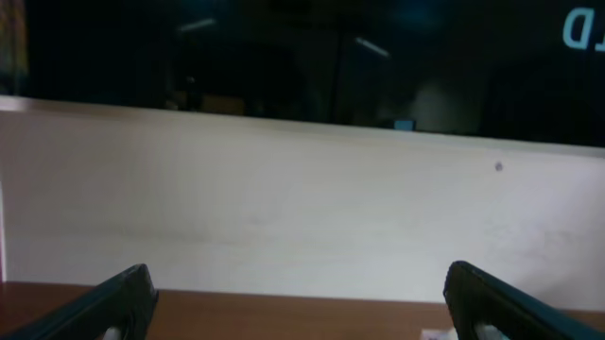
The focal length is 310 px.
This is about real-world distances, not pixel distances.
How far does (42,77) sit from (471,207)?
3.093 feet

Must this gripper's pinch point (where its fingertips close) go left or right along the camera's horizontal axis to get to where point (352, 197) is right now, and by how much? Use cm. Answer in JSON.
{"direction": "right", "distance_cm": 10.7}

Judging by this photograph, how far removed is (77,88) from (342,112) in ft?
1.780

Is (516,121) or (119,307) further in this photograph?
(516,121)

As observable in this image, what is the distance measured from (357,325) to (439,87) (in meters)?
0.521

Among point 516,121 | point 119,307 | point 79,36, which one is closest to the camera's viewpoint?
point 119,307

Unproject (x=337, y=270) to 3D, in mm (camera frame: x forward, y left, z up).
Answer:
(691, -76, -225)

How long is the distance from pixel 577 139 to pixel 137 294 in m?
0.910

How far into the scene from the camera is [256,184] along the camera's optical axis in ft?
2.126

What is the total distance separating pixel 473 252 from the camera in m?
0.703

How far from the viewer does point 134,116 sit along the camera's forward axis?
613 mm

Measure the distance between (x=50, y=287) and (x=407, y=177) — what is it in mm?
790

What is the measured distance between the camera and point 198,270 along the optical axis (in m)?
0.671

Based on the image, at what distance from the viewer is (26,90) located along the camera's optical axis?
24.07 inches

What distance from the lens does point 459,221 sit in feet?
2.261

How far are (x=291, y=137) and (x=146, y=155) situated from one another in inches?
11.80

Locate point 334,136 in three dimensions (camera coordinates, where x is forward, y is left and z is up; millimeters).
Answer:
(642, -64, 71)

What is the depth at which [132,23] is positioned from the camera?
599 mm

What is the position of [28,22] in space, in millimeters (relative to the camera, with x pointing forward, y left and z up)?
(591, 532, 288)

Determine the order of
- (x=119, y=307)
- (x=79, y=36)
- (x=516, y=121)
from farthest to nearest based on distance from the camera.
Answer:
1. (x=516, y=121)
2. (x=79, y=36)
3. (x=119, y=307)

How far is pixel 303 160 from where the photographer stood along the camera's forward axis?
0.646m

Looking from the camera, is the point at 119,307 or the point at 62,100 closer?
the point at 119,307

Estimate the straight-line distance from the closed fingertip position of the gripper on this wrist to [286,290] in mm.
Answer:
642

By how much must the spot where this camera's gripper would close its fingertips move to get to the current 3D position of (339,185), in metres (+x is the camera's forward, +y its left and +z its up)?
(0.564, -0.079, 0.002)

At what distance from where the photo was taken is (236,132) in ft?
2.061

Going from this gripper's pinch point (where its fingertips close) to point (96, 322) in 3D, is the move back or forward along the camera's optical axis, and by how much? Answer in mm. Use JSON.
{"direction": "back", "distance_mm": 26}
